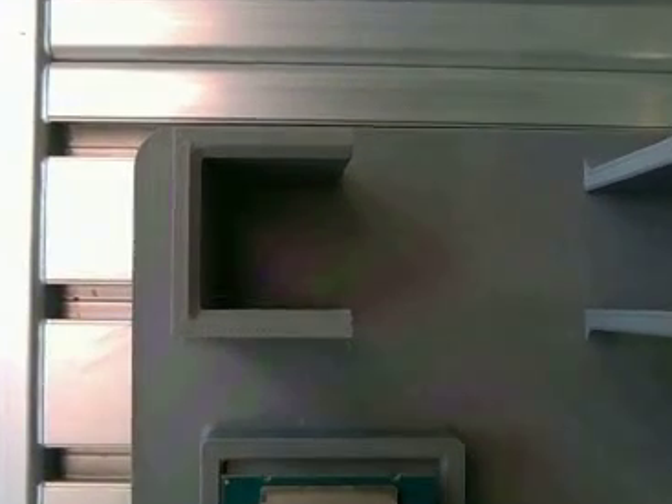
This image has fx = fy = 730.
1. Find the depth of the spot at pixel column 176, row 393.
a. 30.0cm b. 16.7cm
b
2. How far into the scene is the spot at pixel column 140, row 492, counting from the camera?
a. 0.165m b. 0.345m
a
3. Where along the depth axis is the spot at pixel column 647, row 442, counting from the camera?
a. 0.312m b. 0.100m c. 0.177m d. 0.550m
c
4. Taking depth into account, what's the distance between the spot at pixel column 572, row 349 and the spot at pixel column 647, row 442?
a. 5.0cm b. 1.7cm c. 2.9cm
c
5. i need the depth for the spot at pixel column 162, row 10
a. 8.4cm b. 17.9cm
b
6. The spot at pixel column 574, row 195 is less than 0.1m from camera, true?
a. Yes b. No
b
